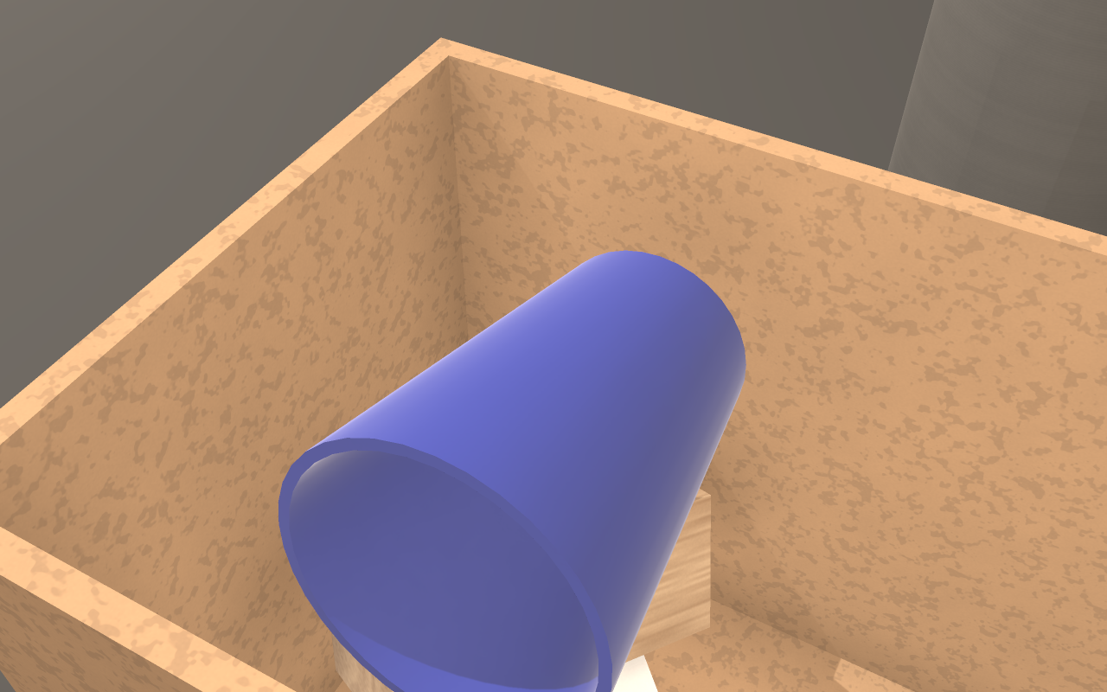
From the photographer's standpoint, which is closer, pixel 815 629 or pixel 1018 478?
pixel 1018 478

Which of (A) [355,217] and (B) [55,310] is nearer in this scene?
(A) [355,217]

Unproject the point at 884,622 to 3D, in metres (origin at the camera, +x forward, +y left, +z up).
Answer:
(0.403, -0.121, -0.101)

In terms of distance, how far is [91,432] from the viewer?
24.8 centimetres

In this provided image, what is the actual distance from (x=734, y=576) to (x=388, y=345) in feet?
0.553

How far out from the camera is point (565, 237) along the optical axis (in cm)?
35.6

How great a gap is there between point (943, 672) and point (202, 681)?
0.303 m

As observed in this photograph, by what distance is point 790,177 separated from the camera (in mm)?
298

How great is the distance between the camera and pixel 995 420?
1.043 ft

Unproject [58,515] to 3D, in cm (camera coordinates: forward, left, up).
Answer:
(24.8, 11.1, -3.8)

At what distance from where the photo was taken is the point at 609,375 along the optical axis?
9.62 inches

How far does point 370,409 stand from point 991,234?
0.530ft

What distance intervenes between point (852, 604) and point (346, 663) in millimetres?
184

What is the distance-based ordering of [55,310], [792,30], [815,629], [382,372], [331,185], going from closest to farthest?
[331,185] → [382,372] → [815,629] → [55,310] → [792,30]

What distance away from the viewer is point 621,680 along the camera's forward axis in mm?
360

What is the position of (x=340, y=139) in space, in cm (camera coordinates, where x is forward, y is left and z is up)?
(30.0, 5.8, 5.6)

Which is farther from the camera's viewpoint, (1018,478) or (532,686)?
(1018,478)

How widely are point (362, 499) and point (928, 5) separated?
67.7cm

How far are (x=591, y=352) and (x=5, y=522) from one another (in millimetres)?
130

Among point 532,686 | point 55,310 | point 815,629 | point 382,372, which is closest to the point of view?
point 532,686

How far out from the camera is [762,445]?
1.225 ft

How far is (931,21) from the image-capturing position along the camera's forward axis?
33.9cm

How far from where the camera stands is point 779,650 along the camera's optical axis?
43.3 cm
